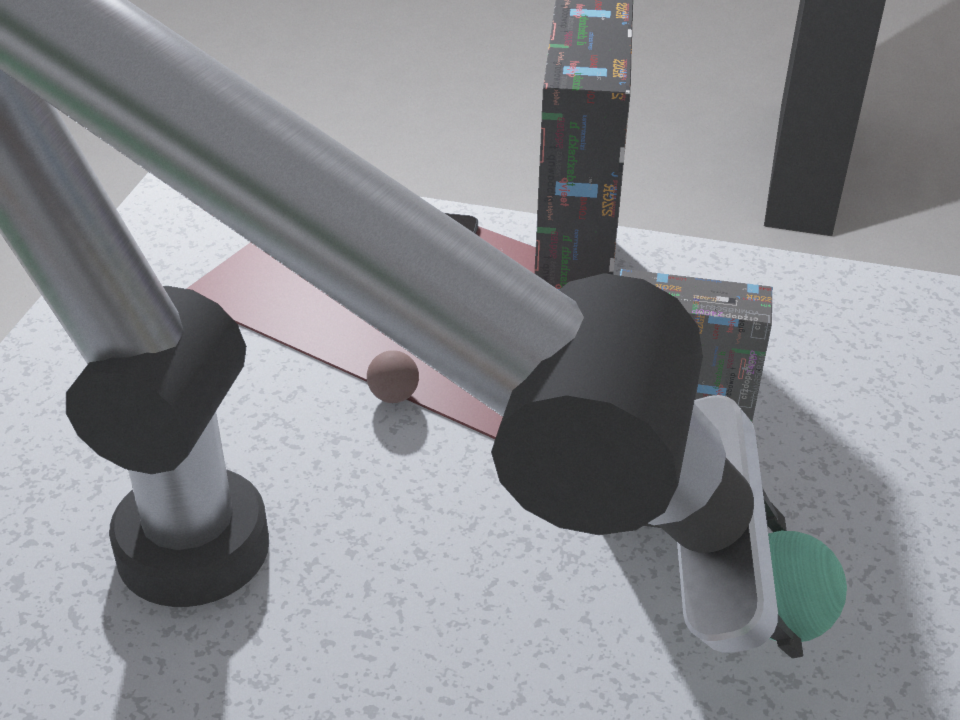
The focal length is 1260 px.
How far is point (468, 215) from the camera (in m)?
1.140
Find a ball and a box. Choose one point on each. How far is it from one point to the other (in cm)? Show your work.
Ball: pixel (392, 376), depth ≈ 93.0 cm
Box: pixel (583, 139), depth ≈ 88.1 cm
Difference across the image ≈ 21.6 cm
Depth difference = 93.0 - 88.1 = 4.9 cm
Total distance = √(difference across the image² + depth difference²) = √(21.6² + 4.9²) = 22.1 cm
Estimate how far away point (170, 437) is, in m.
0.713
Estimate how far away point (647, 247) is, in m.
1.123
